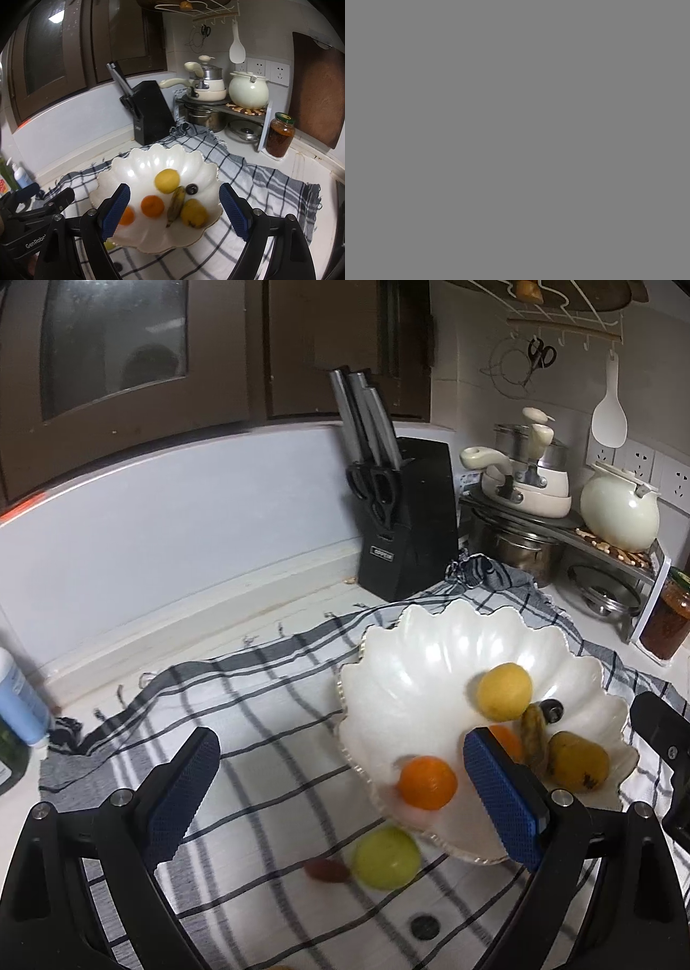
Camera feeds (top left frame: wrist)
Does the yellow lemon at (x=167, y=180) have a width larger than 40 mm? Return a boolean.
Answer:
True
Figure out whether the small banana at (x=177, y=205) or the jar at (x=279, y=134) is nearer the camera.
Answer:
Closer: the small banana
I want to know how far the yellow mango at (x=194, y=213) is from the camera.
Answer:
About 208 mm.
Now find how far the small banana at (x=177, y=205) is from the dark plum at (x=192, y=189).
Answer:
It comes to 58 mm.
